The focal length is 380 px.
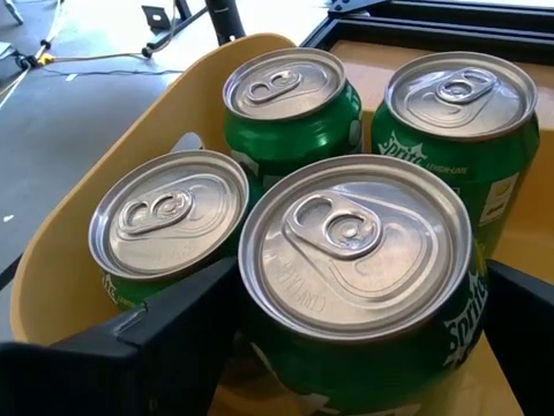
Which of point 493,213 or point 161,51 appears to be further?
point 161,51

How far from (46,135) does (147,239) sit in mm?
2314

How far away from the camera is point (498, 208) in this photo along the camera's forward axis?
13.3 centimetres

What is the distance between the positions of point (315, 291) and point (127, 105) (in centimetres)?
224.2

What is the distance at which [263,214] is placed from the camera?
0.09 meters

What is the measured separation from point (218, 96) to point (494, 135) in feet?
0.46

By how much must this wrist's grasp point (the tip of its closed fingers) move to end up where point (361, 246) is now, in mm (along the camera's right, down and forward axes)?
(-4, -13, -36)

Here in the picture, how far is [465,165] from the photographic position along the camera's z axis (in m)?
0.12

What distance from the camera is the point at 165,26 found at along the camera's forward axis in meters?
2.78

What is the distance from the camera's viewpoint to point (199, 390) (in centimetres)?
8.1

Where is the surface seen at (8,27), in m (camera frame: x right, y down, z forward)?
(-2.237, -1.515, 3.351)

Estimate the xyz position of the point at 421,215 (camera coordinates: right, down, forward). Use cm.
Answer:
(3.0, 0.2, 7.3)

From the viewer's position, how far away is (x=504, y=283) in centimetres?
8.3

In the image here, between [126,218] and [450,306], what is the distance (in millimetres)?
89

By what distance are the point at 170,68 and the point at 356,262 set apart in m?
2.46

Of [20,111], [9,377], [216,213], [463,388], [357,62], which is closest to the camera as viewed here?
[9,377]

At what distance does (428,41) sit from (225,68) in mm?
268

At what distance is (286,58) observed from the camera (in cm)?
15.5

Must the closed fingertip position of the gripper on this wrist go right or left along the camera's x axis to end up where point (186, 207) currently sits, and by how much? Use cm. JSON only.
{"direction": "left", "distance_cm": 4.6}

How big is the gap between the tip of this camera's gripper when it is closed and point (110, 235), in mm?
68

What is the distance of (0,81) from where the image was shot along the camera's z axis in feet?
8.78

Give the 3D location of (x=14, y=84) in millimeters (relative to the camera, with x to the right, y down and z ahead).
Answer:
(-1687, -794, 2572)

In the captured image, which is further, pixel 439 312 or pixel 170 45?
pixel 170 45

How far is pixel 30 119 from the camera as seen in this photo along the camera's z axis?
222.1 centimetres

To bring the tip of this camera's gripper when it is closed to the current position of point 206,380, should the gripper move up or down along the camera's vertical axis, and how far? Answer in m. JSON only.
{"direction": "down", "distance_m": 0.019}

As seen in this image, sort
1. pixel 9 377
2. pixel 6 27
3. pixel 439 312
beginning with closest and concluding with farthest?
pixel 9 377 → pixel 439 312 → pixel 6 27

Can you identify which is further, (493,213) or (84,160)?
(84,160)
